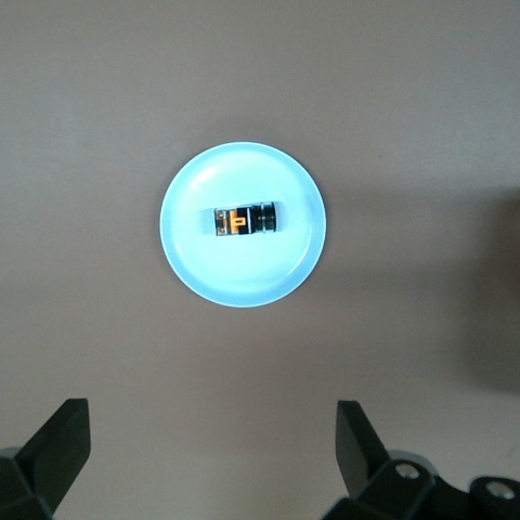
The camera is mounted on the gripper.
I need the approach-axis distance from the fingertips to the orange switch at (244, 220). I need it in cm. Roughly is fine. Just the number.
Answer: 29
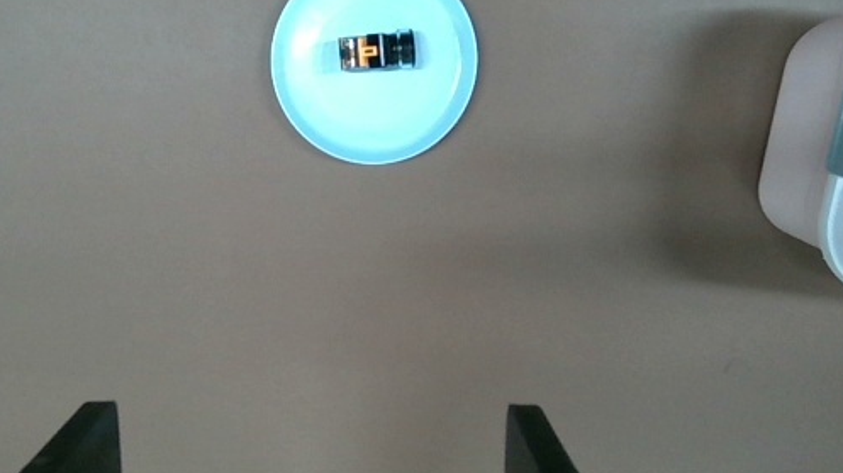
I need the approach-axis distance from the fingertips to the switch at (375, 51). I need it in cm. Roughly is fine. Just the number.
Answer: 42
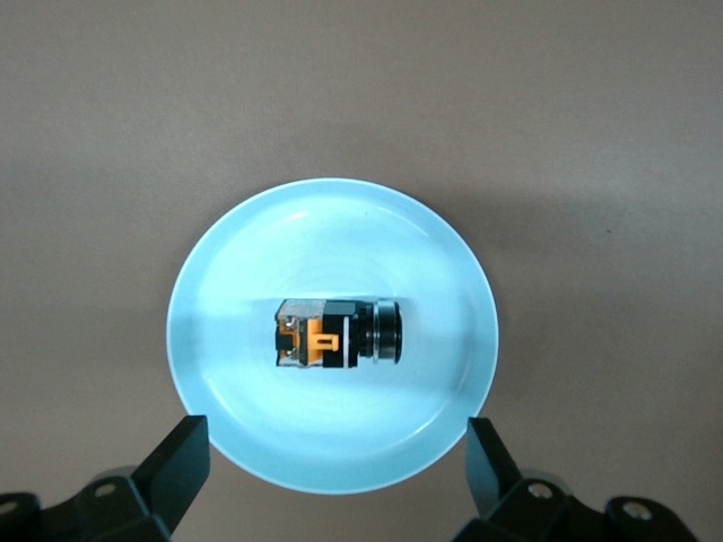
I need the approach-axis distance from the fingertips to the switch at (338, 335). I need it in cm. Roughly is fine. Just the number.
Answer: 6
